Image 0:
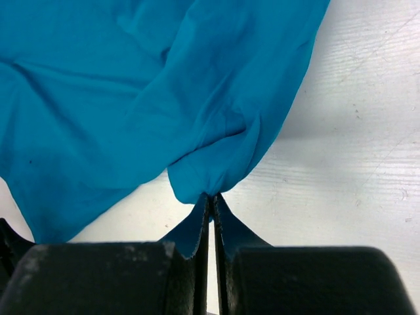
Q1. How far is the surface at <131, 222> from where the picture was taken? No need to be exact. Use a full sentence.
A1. By my estimate, the surface at <131, 222> is 34 cm from the camera.

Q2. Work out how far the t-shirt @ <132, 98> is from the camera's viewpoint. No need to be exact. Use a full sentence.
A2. The z-distance from the camera to the t-shirt @ <132, 98> is 29 cm.

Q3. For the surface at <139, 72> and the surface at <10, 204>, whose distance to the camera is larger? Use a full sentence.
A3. Seen from the camera, of the surface at <139, 72> and the surface at <10, 204> the further one is the surface at <10, 204>.

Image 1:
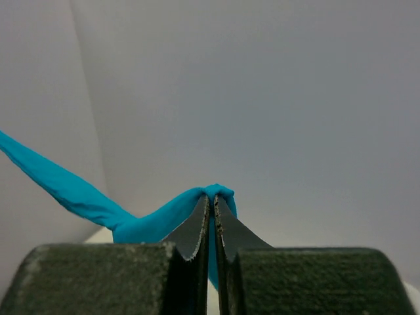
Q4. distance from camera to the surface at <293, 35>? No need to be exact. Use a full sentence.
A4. The photo places the surface at <293, 35> at a depth of 64 cm.

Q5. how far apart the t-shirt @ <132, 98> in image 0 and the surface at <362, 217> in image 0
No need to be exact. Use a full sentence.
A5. A string stretched from the t-shirt @ <132, 98> in image 0 to the surface at <362, 217> in image 0 would measure 26 cm.

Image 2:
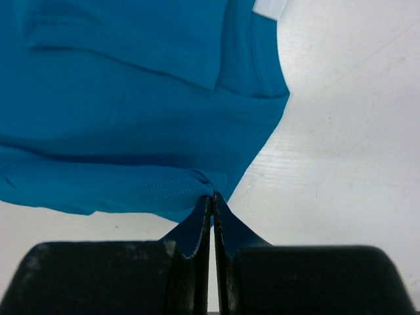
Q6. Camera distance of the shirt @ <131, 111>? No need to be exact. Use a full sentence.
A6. The distance from the camera to the shirt @ <131, 111> is 23 cm.

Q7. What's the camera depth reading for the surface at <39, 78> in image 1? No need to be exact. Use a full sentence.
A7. The camera sees the surface at <39, 78> in image 1 at a depth of 82 cm.

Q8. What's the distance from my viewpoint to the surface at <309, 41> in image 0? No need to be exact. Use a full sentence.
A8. The distance from the camera to the surface at <309, 41> in image 0 is 19 cm.

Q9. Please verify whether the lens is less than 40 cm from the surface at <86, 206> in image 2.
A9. yes

